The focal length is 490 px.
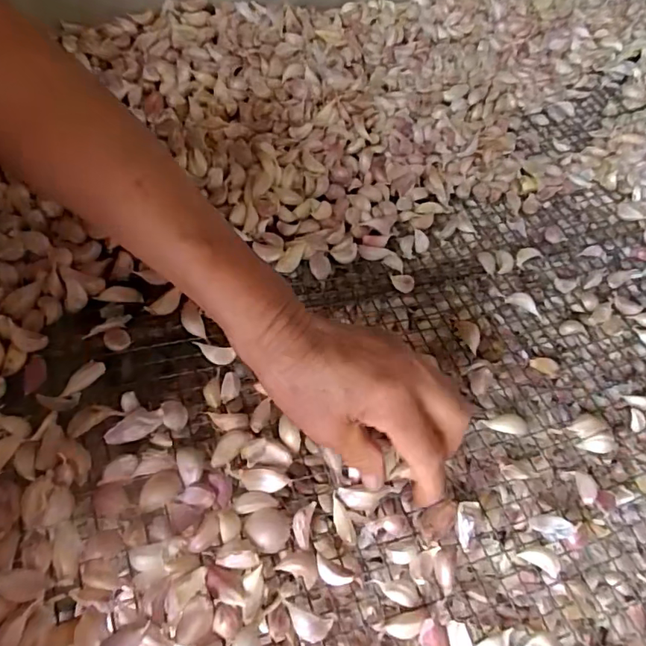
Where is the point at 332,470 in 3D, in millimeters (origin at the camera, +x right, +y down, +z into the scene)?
(6, 100, 332)

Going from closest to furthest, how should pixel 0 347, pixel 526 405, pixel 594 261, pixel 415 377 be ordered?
pixel 415 377 < pixel 0 347 < pixel 526 405 < pixel 594 261

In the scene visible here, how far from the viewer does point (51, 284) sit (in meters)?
0.361

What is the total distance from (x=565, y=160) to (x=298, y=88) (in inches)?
11.81

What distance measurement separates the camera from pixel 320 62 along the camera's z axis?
52.2cm

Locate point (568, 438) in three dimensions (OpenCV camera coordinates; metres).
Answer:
(0.188, 0.089, 0.375)

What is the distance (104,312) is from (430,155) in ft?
1.149

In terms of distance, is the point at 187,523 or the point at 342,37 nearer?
the point at 187,523

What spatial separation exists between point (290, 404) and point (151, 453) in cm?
10.7

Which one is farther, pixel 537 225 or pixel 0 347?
pixel 537 225

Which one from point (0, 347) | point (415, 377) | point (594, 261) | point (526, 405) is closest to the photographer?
point (415, 377)

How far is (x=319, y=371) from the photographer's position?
260 mm

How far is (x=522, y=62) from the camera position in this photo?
610mm

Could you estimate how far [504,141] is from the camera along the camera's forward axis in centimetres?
54.3

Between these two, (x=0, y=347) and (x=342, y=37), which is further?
(x=342, y=37)

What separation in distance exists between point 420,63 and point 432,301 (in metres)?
0.306

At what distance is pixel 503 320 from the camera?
432 millimetres

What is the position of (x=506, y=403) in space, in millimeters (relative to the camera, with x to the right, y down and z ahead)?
(146, 64, 388)

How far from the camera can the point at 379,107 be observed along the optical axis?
51.9 centimetres

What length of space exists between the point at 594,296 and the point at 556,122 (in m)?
0.253

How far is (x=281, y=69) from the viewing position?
0.509 metres

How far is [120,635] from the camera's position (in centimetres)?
25.5
